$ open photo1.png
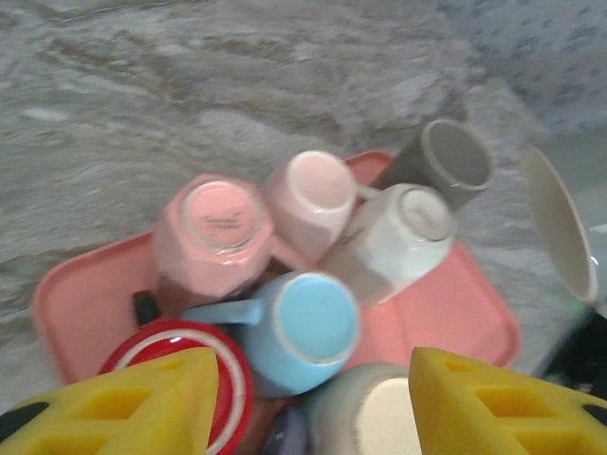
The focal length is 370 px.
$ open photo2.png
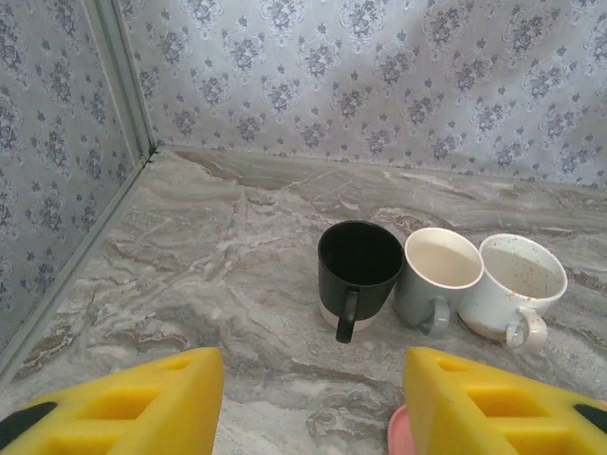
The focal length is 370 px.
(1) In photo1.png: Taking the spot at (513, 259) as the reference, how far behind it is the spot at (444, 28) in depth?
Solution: About 20.6 cm.
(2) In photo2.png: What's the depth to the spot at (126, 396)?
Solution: Maybe 7.0 cm.
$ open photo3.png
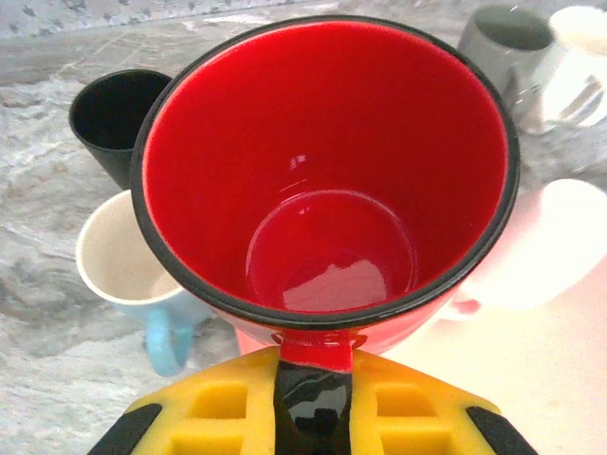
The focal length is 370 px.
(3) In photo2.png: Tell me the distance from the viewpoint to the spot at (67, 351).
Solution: 38.9 cm from the camera.
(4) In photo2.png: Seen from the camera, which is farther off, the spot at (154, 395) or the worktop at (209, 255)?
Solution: the worktop at (209, 255)
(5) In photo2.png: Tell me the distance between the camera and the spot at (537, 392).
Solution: Maybe 6.6 cm.
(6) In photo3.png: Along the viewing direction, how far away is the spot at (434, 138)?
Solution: Estimated at 11.0 cm.
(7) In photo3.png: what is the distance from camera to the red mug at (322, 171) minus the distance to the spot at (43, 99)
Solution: About -27.6 cm.
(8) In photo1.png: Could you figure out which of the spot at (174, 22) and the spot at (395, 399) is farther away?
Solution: The spot at (174, 22) is more distant.
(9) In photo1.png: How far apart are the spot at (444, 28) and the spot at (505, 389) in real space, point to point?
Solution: Around 73.8 cm, point to point.
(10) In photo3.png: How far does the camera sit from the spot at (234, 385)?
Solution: Approximately 7.0 cm.
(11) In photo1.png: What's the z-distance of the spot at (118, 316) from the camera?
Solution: It's roughly 27.5 cm from the lens.
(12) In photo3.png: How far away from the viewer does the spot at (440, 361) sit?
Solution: That's 29.8 cm.
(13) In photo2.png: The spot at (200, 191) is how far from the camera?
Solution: It's about 58.5 cm away.
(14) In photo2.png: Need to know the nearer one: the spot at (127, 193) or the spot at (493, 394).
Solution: Pretty sure it's the spot at (493, 394).
